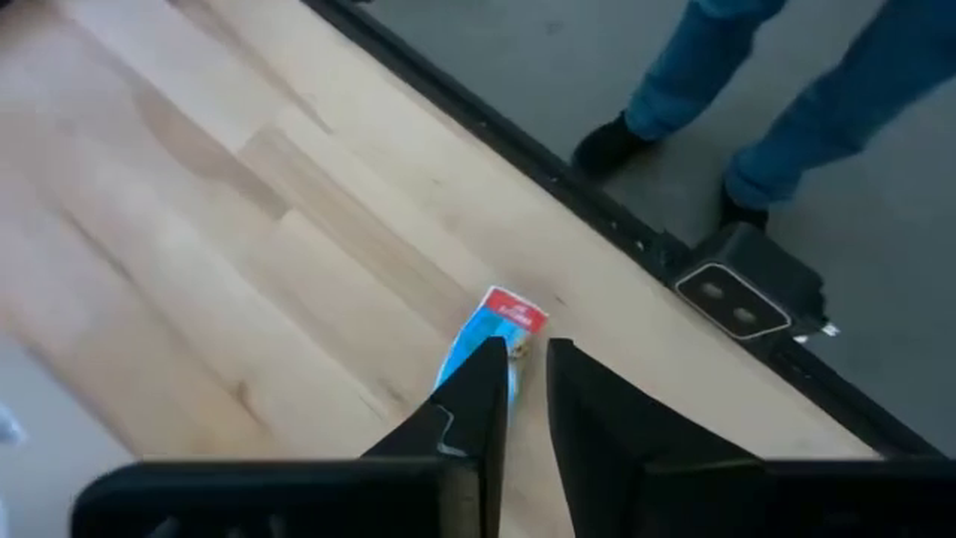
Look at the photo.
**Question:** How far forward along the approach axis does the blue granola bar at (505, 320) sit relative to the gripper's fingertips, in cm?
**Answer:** Depth-wise, along the approach, the blue granola bar at (505, 320) lies in front of the fingers by 11.3 centimetres.

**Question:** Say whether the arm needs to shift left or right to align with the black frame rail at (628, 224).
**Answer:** From the hand's current position, the black frame rail at (628, 224) is to the right.

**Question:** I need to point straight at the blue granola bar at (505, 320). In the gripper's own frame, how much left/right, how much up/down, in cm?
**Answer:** In the end effector's frame, pointing the fingers straight at the blue granola bar at (505, 320) calls for a shift of 0.1 centimetres right and 4.5 centimetres down.

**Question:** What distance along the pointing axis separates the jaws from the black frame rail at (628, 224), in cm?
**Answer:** Ignoring sideways offset, the black frame rail at (628, 224) is ahead of the fingertips along the gripper's pointing direction by 16.0 centimetres.

